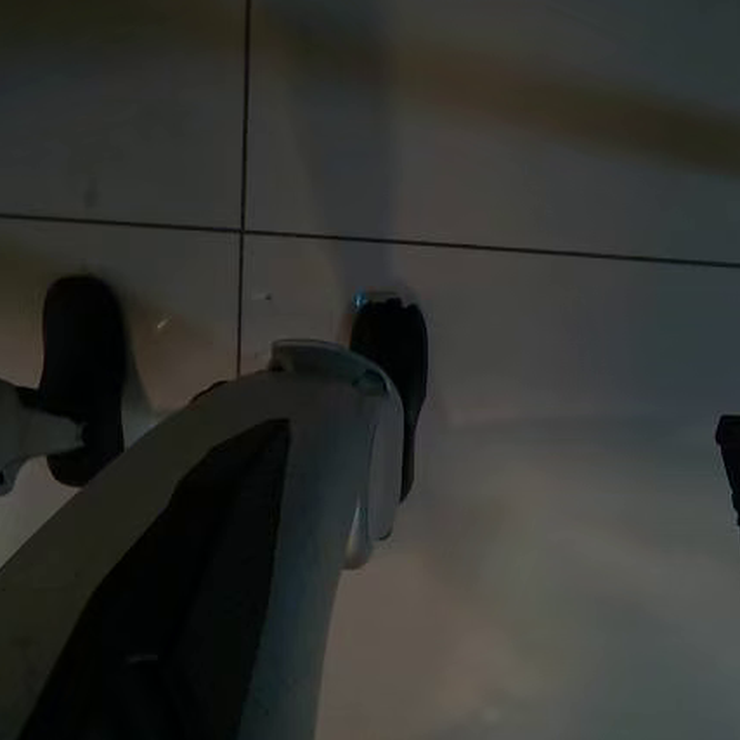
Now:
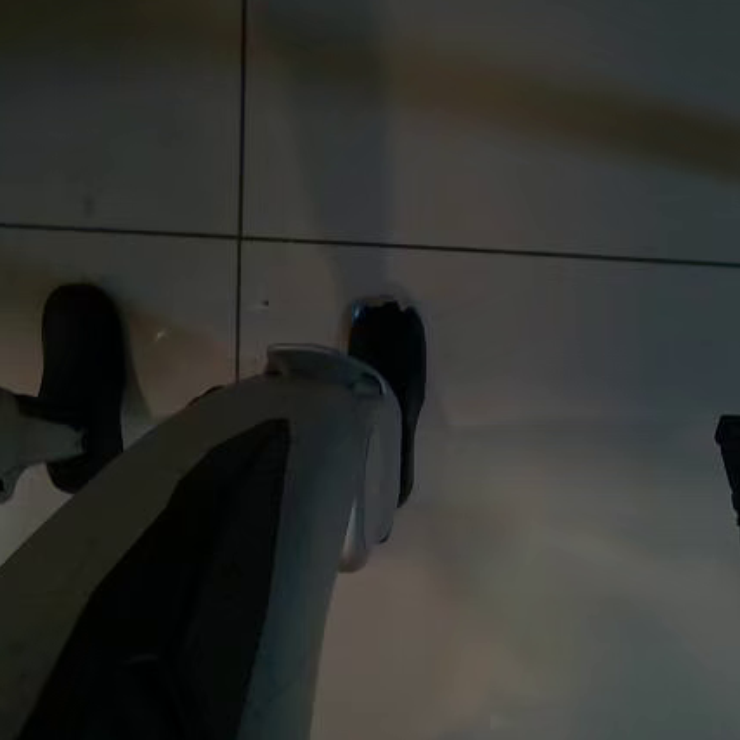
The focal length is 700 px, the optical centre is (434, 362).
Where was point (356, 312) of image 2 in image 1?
[358, 307]
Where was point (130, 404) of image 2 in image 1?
[131, 398]
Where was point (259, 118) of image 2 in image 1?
[262, 111]
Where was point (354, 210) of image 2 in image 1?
[357, 205]
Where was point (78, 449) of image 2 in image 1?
[79, 442]
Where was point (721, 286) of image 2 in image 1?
[725, 286]
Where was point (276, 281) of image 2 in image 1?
[278, 276]
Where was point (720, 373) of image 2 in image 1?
[722, 373]
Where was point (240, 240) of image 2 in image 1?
[242, 233]
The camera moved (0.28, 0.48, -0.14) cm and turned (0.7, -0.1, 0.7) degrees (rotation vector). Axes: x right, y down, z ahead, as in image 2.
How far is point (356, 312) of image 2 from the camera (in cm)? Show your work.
In image 1: (358, 307)
Lens distortion: small
With the camera's turn undone = (358, 307) rotated by (-0.7, 0.1, -0.7) degrees = (359, 317)
Disparity in y = 317 - 312 = 5 px, too small to triangulate
Depth ≈ 61.2 cm
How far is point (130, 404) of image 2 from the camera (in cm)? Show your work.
In image 1: (131, 398)
Lens distortion: small
With the camera's turn undone = (131, 398) rotated by (-0.7, 0.1, -0.7) degrees = (133, 410)
Disparity in y = 410 - 404 = 6 px, too small to triangulate
Depth ≈ 62.2 cm
